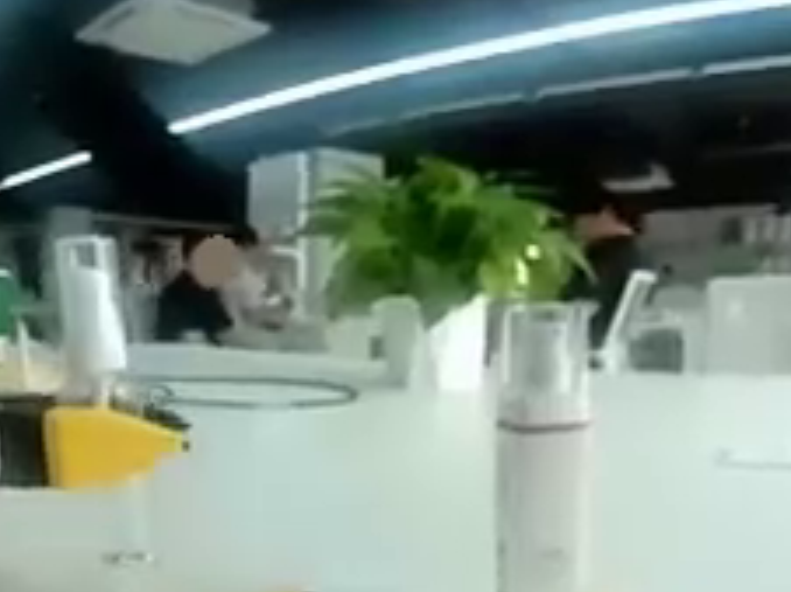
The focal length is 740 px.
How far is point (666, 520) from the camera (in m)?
0.386
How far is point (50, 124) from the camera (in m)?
4.949
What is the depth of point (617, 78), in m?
4.858
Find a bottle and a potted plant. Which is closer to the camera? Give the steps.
Bottle: at (547, 334), depth ≈ 25.2 cm
Potted plant: at (439, 236), depth ≈ 94.8 cm
Depths: 25.2 < 94.8
Closer to the camera: bottle
